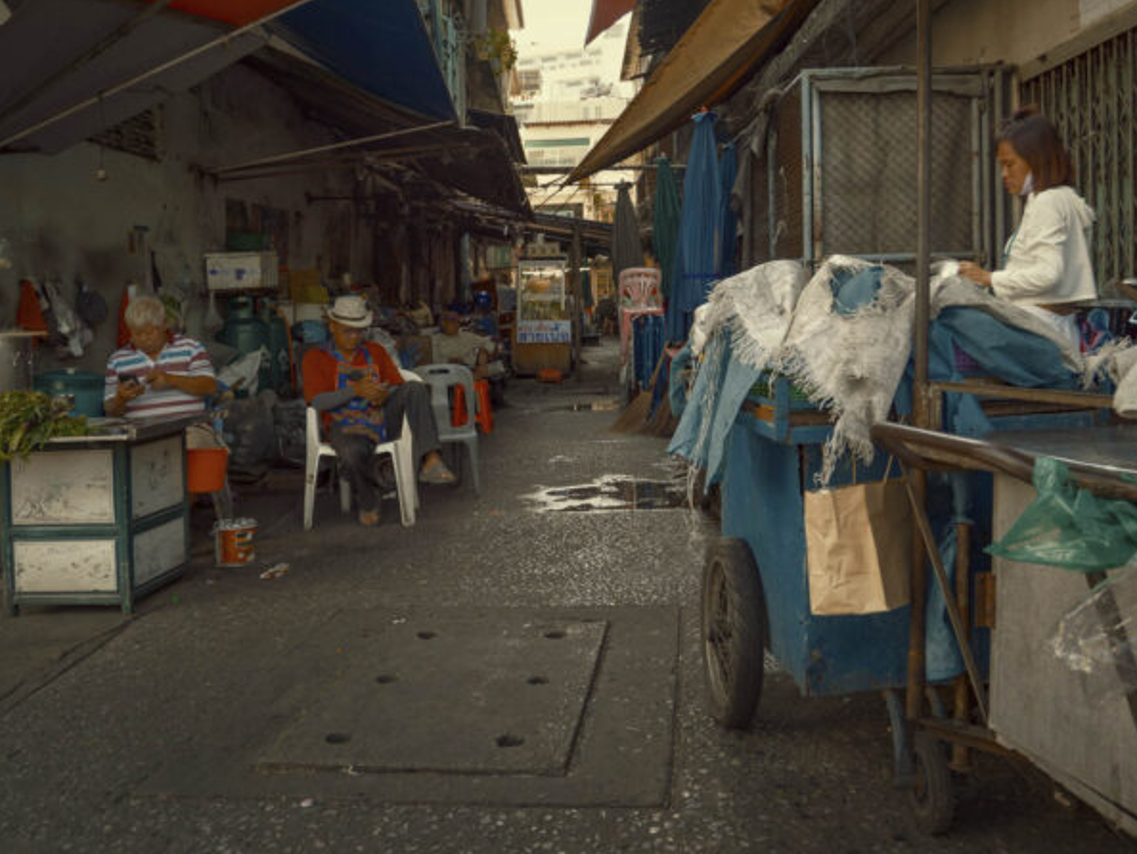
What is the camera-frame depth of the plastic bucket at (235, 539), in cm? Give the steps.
Edges: (235, 517), (235, 567)
Actual span parallel to the image plane ≈ 28.8 cm
Apparent span = 567 - 517 = 50 px
Focal length ≈ 940 px
Depth = focal length * actual span / apparent span = 940 * 28.8 / 50 = 541.4 cm
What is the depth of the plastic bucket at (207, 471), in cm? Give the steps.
Edges: (207, 448), (207, 494)
Actual span parallel to the image plane ≈ 26.9 cm
Apparent span = 494 - 448 = 46 px
Depth = focal length * actual span / apparent span = 940 * 26.9 / 46 = 549.7 cm
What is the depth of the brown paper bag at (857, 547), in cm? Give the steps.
Edges: (857, 483), (857, 616)
Actual span parallel to the image plane ≈ 33.7 cm
Apparent span = 616 - 483 = 133 px
Depth = focal length * actual span / apparent span = 940 * 33.7 / 133 = 238.2 cm
